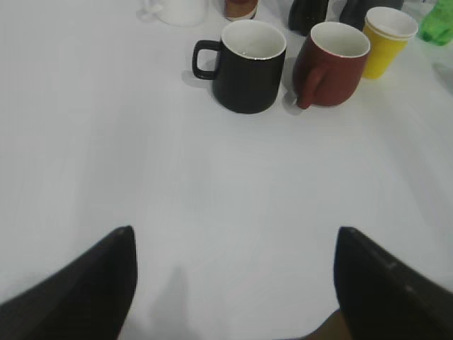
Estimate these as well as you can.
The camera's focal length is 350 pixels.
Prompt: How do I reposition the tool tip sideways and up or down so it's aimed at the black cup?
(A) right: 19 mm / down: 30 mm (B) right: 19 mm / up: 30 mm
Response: B

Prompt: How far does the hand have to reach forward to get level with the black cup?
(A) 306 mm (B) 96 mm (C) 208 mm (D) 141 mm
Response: A

